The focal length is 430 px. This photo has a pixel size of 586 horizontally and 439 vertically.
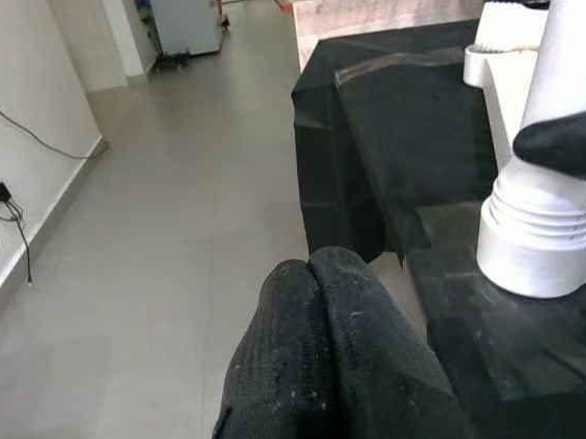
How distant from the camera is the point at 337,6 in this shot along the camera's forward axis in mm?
1130

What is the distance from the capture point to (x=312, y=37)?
1.16 m

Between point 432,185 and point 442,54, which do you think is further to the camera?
point 442,54

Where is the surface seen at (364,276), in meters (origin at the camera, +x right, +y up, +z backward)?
(0.014, -0.011, -0.083)

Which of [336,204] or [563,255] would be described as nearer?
[563,255]

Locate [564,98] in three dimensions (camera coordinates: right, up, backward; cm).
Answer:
(11.6, 5.2, -18.5)

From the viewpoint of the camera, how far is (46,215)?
4.827ft

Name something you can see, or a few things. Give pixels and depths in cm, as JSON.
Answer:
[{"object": "round socket", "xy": [547, 248], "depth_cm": 21.1}]

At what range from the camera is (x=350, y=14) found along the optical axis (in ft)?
3.75

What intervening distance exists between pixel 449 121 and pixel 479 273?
20.4cm

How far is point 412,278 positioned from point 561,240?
0.07m

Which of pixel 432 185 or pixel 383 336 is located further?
pixel 432 185

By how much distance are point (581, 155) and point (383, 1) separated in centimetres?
111.1

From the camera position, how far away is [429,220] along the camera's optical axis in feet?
0.94

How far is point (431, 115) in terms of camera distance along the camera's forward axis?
16.33 inches

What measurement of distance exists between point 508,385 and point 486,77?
13.10 inches

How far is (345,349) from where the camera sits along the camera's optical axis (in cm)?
6.4

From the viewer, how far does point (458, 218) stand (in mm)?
285
